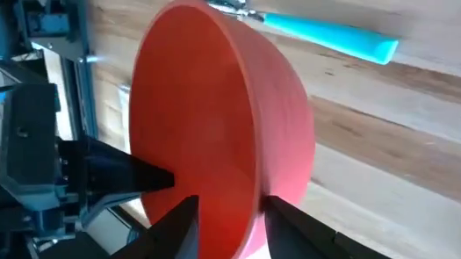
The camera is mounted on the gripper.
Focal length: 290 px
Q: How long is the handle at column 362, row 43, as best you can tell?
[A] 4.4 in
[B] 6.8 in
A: [A]
